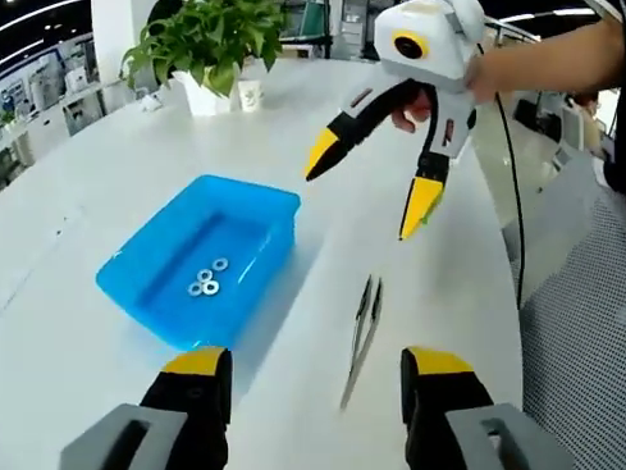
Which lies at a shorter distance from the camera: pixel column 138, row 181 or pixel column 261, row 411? pixel column 261, row 411
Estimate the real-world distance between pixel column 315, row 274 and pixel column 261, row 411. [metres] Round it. 0.13
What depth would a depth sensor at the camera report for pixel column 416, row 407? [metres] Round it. 0.07
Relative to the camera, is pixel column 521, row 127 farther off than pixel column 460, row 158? Yes
